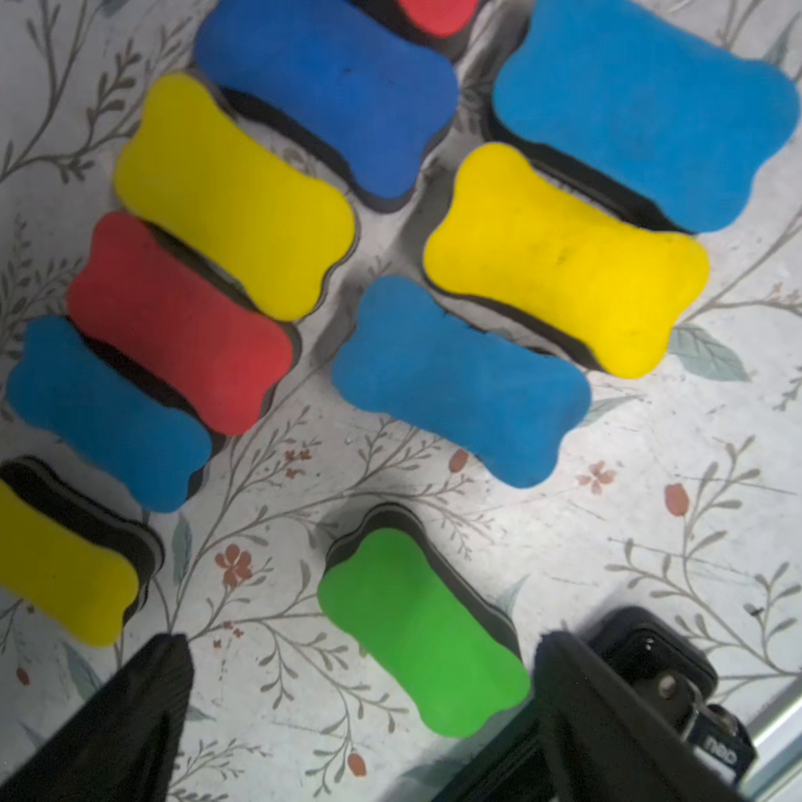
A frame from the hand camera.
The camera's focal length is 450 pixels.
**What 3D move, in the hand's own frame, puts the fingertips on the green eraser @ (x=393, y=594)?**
You'd move 12 mm to the right, 30 mm down and 41 mm forward.

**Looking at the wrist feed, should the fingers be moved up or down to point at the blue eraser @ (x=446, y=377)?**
Up, in the camera frame.

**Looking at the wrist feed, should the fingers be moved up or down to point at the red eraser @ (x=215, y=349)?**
Up, in the camera frame.

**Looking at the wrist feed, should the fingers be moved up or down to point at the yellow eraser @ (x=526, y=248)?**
Up, in the camera frame.

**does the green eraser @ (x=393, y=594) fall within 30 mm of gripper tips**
no

